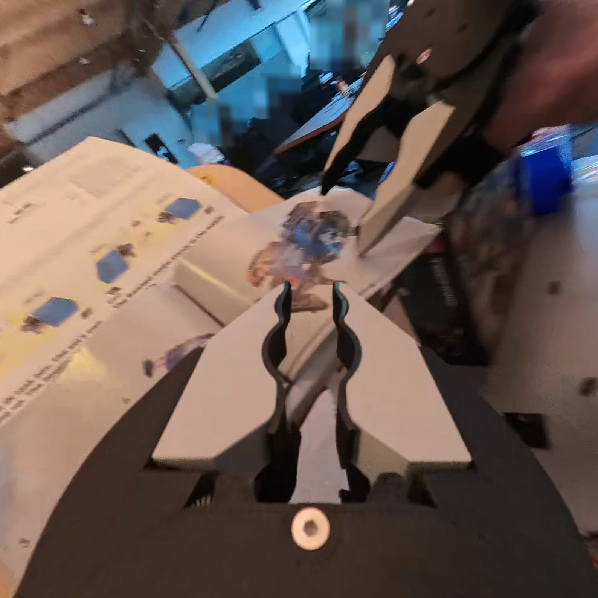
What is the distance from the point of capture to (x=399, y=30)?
197mm

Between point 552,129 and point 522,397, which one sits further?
point 552,129

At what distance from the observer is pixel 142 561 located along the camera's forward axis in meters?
0.044

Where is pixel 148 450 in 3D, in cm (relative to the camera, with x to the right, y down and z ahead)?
(-3.2, 3.3, 6.5)

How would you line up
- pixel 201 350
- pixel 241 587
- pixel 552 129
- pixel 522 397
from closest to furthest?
pixel 241 587, pixel 201 350, pixel 522 397, pixel 552 129

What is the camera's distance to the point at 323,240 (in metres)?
0.238

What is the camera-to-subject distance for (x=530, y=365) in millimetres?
303

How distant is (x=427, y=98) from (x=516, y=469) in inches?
8.25

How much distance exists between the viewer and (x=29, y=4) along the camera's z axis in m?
4.209

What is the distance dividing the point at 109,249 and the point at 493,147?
0.973 feet

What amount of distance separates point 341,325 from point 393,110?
18.6 centimetres

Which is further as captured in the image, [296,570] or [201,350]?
[201,350]

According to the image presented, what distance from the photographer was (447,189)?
20.0 cm

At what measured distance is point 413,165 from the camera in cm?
18.0

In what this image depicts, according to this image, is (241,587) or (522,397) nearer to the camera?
(241,587)

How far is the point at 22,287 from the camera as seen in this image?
256 millimetres

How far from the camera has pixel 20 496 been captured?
179mm

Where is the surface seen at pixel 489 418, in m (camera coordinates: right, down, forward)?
(0.045, 0.028, 0.068)

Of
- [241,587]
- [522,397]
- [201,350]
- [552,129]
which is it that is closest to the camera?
[241,587]

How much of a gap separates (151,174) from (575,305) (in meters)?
0.472

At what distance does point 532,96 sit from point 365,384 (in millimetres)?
195

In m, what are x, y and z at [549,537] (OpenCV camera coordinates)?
(0.043, 0.041, 0.047)

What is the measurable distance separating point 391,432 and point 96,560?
0.189 feet
